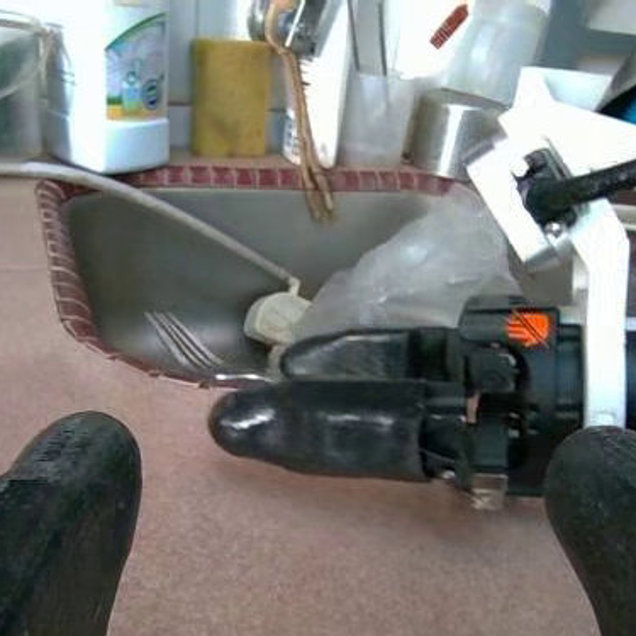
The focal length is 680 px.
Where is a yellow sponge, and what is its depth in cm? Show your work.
Position in the image: (233, 72)
Edge pixels: (194, 98), (268, 98)
Size in the image = 268 - 194 = 74 px
Actual size ≈ 6.2 cm
Depth = focal length * actual size / size in the image = 680 * 6.2 / 74 = 57.0 cm
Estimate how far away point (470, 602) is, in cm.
18.6
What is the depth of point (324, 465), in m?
0.194
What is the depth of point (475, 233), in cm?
54.5
